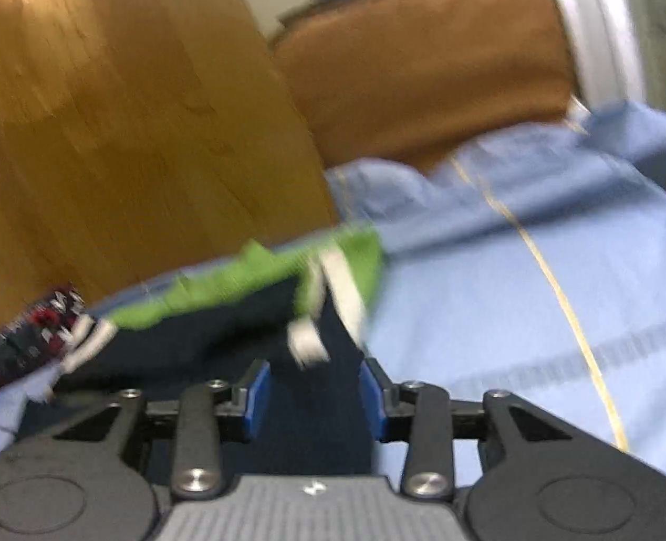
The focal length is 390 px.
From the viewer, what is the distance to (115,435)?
66 millimetres

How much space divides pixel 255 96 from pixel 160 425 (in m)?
0.41

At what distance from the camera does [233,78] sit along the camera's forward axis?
0.40 meters

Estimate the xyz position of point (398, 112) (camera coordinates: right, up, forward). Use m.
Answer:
(0.073, 0.176, 0.405)

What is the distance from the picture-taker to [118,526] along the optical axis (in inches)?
1.61

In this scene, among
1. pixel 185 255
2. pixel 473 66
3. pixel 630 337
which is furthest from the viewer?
pixel 185 255

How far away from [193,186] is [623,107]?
525mm

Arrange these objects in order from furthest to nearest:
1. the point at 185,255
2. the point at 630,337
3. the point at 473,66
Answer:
1. the point at 185,255
2. the point at 473,66
3. the point at 630,337

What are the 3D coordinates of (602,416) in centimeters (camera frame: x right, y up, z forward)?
(16.8, -8.7, 18.7)

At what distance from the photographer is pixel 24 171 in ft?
1.49

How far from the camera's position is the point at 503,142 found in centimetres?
40.9

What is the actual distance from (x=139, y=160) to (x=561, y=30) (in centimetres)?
54.9

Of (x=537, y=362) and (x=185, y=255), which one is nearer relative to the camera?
(x=537, y=362)

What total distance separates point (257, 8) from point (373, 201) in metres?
0.27

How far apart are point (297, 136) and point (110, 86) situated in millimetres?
262

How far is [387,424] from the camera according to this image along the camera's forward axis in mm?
95

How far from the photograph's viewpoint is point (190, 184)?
1.500 ft

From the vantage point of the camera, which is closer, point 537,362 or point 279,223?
point 537,362

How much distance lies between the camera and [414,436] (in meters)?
0.07

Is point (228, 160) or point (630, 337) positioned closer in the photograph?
point (630, 337)

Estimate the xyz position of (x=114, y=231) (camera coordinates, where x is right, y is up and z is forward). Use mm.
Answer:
(-308, 60, 490)

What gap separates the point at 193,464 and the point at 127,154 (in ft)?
1.61

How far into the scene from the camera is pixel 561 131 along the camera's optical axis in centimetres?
39.6
